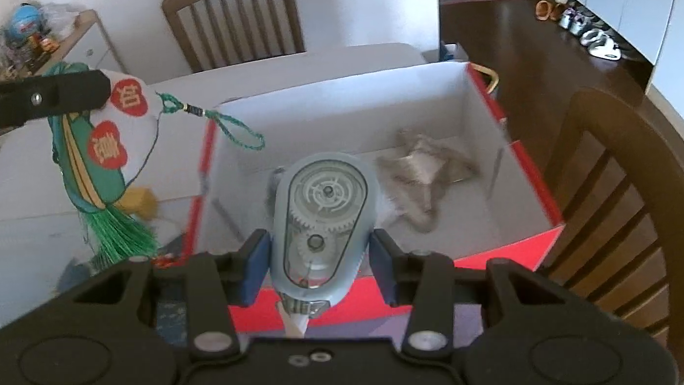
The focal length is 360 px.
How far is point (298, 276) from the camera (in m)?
0.122
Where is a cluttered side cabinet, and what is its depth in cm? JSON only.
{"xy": [37, 38], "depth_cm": 97.3}
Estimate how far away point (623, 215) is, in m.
0.965
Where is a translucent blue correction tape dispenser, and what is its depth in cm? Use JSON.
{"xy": [322, 224], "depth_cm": 12.9}
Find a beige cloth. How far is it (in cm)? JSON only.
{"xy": [423, 170], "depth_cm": 35.7}
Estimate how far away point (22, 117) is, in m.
0.097
